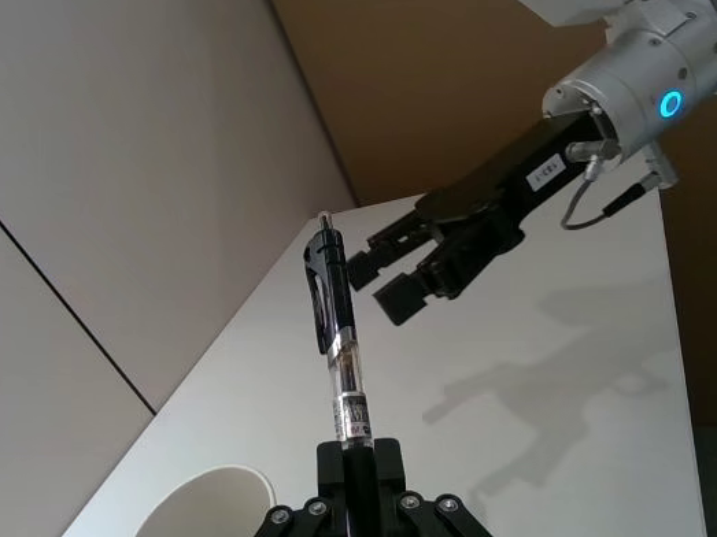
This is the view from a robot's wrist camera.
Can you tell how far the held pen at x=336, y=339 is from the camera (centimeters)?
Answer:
I'd estimate 18 centimeters.
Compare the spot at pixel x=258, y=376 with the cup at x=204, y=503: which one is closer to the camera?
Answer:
The cup at x=204, y=503 is closer to the camera.
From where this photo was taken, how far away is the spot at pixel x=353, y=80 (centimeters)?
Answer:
I'd estimate 85 centimeters.
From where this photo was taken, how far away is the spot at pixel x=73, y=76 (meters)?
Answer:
0.55 meters or so.
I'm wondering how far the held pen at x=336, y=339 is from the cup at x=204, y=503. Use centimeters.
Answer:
Looks like 18 centimeters.
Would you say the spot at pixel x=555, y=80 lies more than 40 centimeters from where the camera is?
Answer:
yes
